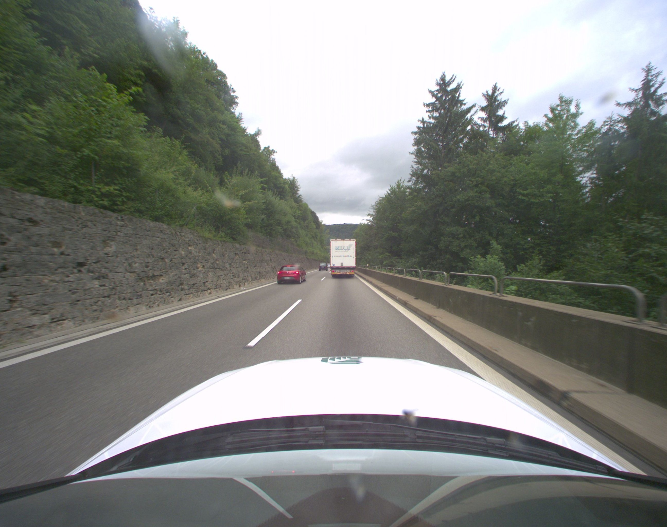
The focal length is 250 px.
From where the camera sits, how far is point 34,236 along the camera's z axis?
552 cm

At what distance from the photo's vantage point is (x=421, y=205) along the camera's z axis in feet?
79.3

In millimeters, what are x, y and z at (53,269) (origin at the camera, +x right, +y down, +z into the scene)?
(-6517, 178, 5721)

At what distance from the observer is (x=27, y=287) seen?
514 cm

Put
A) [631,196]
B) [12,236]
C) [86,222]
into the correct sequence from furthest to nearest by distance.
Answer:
[631,196]
[86,222]
[12,236]

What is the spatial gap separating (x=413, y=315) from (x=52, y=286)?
28.9 feet

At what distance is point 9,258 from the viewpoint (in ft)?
16.5

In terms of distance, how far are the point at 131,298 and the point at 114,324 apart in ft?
4.59

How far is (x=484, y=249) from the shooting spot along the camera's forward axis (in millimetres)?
19827

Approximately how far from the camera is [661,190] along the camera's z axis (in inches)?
422

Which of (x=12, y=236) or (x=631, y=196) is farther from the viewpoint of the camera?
(x=631, y=196)

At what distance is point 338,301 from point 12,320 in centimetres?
810

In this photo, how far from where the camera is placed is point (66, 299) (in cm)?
581

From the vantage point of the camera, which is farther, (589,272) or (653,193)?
(653,193)

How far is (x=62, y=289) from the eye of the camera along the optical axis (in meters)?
5.77

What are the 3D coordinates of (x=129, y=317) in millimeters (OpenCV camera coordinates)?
(-5957, 1559, 7112)

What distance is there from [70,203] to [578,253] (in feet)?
70.2

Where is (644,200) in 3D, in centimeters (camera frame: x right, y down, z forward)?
(1405, -281, 1145)

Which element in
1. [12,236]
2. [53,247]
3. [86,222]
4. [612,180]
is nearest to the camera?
[12,236]

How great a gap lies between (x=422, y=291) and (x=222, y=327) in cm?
679

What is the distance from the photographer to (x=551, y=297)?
1164 centimetres

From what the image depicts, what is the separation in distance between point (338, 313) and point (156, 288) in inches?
255

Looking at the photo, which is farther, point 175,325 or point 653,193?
point 653,193
